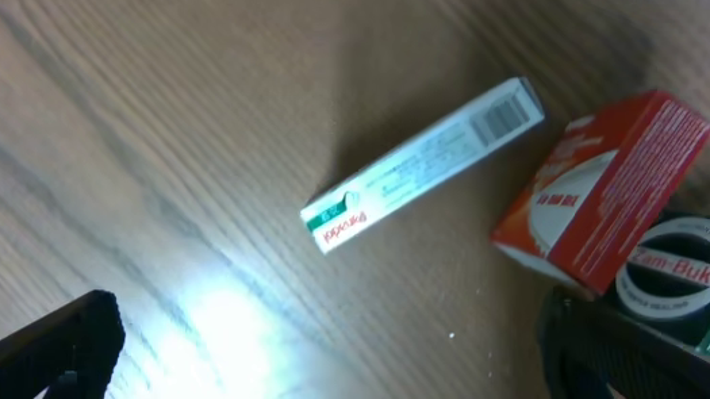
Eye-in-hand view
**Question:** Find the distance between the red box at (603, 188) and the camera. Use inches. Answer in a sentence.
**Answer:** It's about 7.0 inches away.

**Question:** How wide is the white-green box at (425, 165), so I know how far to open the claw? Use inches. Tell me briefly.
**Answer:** Maybe 1.0 inches.

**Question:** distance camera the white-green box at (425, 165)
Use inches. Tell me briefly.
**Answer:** Estimated at 8.0 inches.

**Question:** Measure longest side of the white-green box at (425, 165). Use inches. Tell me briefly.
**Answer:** About 4.8 inches, I think.

